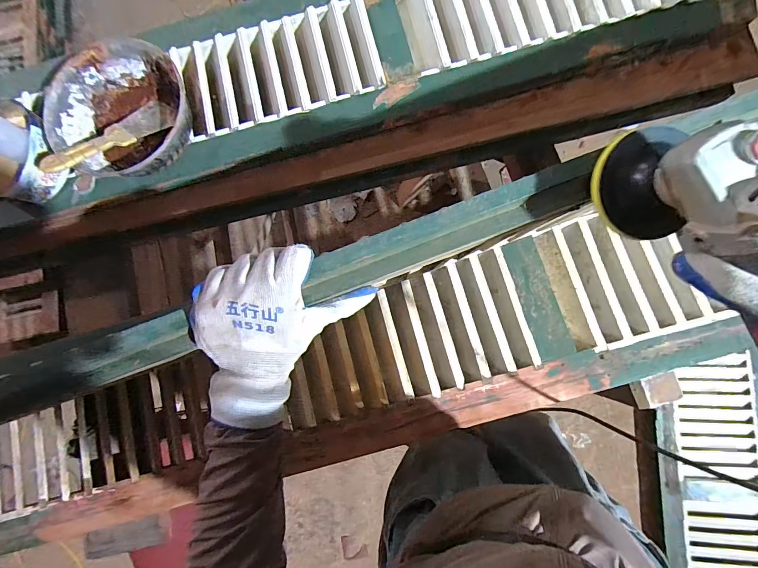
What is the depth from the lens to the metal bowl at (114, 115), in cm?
58.0
